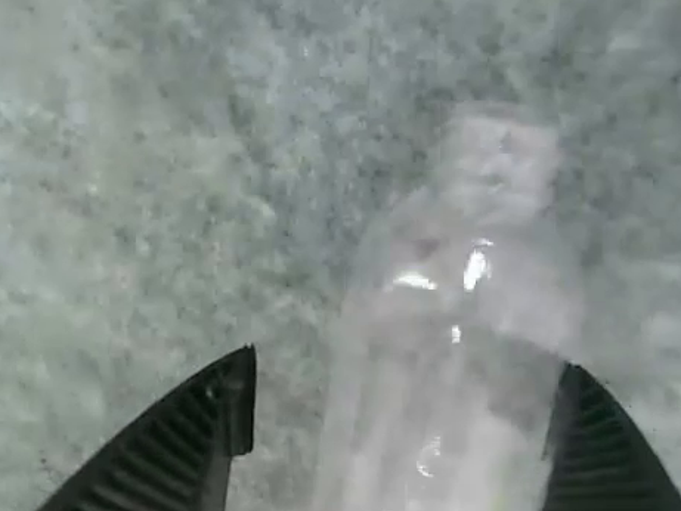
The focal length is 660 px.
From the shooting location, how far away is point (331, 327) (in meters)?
0.156

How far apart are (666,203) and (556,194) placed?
2.3 cm

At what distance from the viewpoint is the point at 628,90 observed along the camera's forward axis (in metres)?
0.133

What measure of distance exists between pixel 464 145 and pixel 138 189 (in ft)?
0.231

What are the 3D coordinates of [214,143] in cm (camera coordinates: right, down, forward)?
(-2.6, -2.3, 14.0)

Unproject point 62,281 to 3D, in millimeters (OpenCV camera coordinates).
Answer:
(-64, 6, 154)

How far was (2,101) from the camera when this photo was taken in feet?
0.455

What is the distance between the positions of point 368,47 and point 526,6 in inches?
1.21

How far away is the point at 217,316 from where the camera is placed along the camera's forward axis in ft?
0.512

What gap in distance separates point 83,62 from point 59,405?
8.6cm

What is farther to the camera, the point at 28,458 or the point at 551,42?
the point at 28,458

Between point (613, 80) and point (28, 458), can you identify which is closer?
point (613, 80)

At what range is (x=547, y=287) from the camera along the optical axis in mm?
146

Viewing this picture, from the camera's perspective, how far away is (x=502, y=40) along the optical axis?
131 mm

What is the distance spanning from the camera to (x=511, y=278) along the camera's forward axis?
13.7 centimetres

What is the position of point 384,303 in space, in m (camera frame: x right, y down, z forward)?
(0.010, 0.010, 0.143)

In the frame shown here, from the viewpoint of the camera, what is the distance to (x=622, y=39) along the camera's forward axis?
130mm

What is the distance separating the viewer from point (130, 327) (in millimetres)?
158

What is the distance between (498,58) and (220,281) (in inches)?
3.01
